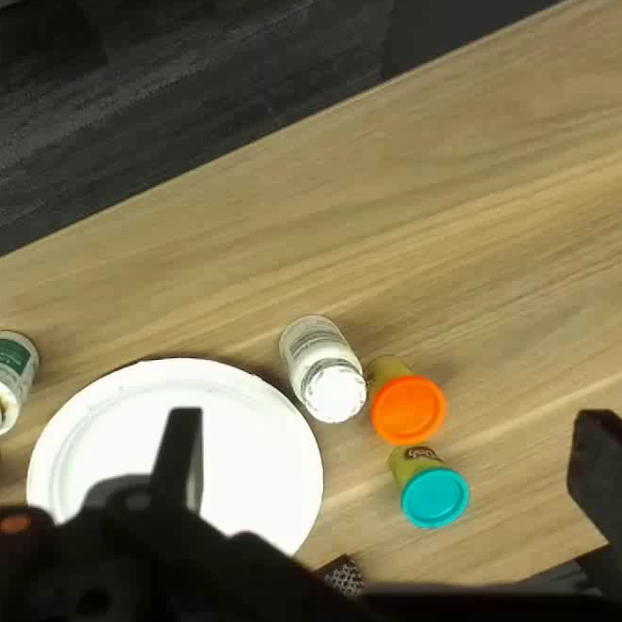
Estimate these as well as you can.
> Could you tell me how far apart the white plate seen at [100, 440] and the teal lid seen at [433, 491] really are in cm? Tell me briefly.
24.7 cm or so.
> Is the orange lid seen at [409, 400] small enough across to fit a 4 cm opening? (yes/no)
No
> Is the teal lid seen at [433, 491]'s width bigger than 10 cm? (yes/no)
No
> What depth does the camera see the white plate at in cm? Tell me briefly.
Its depth is about 49.3 cm.
